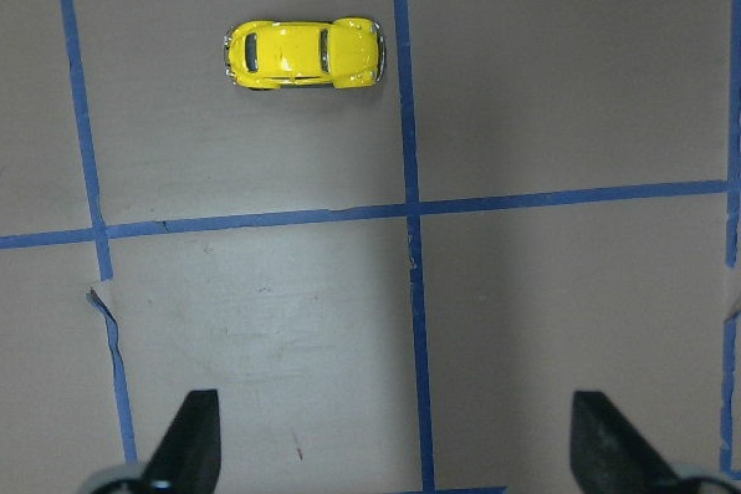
The move that takes the tool tip to the car, in its own frame, is 4 cm to the left, 13 cm up and 25 cm forward.
